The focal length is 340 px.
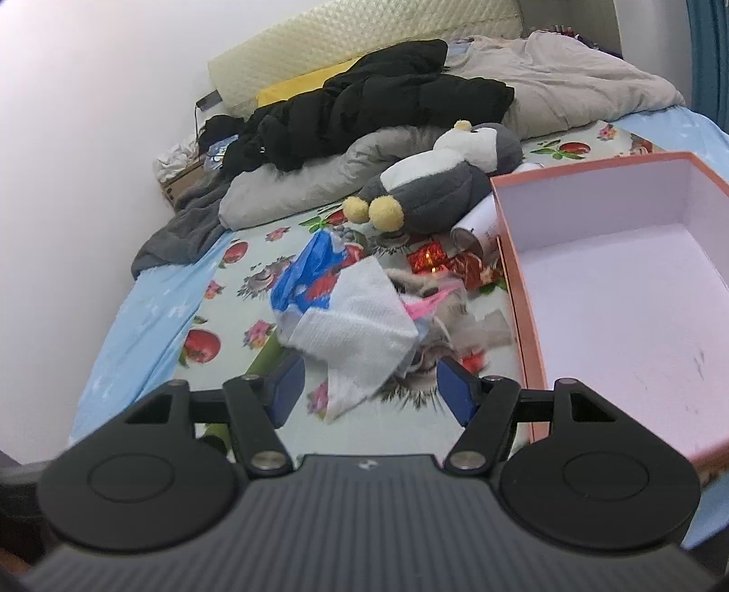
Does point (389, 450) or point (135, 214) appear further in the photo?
point (135, 214)

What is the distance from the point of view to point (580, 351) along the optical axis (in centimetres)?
29.6

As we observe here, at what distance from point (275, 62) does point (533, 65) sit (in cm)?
143.8

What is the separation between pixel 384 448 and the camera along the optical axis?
12.61 inches

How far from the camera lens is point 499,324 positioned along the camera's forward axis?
0.35 metres

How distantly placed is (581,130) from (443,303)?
0.57m

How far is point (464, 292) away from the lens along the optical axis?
0.41m

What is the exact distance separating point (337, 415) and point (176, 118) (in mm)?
2105

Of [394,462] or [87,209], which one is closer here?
[394,462]

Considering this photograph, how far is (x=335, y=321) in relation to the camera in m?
0.36

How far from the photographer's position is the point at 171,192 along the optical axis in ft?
5.58

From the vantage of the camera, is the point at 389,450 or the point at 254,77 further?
the point at 254,77

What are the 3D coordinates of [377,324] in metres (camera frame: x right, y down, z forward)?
(0.013, 0.029, 0.351)

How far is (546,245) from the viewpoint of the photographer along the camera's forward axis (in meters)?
0.41

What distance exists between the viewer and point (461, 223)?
1.427ft

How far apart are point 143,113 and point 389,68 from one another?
1593 mm

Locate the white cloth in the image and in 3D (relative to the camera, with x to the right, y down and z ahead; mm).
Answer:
(359, 314), at (-5, 20, 360)

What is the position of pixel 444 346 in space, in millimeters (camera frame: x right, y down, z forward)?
(92, 58, 380)
